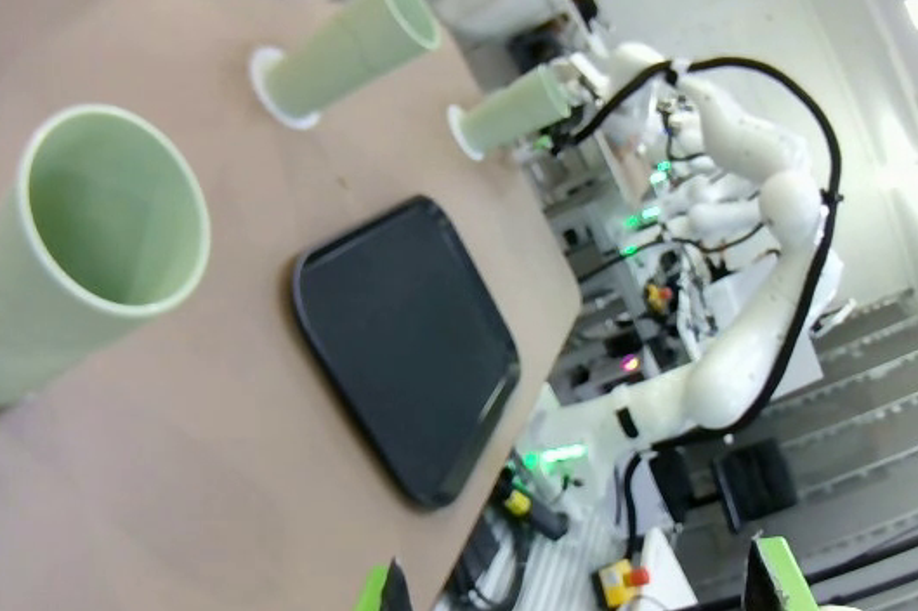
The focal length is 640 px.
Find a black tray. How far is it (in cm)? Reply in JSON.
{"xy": [403, 327], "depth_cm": 62.9}
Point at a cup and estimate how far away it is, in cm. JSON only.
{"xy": [94, 247], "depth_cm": 24.4}
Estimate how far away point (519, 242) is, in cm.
101.6
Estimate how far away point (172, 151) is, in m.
0.22
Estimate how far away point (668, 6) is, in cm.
426.9
